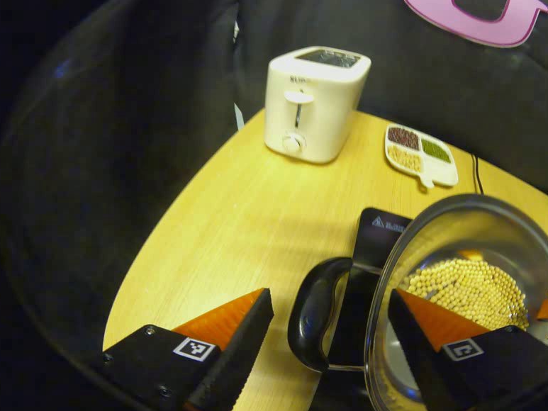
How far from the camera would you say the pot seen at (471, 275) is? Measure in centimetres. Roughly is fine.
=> 17cm
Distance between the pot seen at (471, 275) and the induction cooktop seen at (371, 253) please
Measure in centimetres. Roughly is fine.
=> 13cm
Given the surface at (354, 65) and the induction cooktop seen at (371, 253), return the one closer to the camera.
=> the induction cooktop seen at (371, 253)
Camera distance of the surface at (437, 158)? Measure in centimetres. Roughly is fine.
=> 35cm
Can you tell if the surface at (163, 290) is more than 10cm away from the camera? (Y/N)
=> Y
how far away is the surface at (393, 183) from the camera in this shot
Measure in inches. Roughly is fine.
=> 13in
